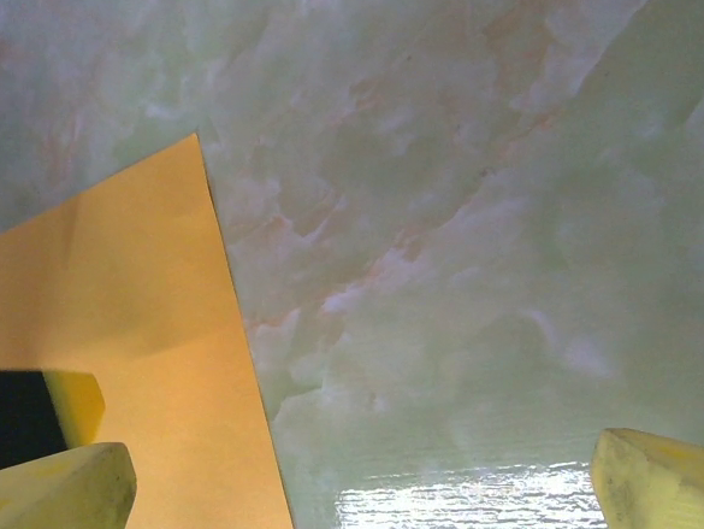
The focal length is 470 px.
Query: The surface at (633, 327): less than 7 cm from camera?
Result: no
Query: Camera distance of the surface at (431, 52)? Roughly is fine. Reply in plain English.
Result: Relative to the camera, the surface at (431, 52) sits at a depth of 14 cm.
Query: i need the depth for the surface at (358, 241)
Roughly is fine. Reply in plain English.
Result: The surface at (358, 241) sits 15 cm from the camera.
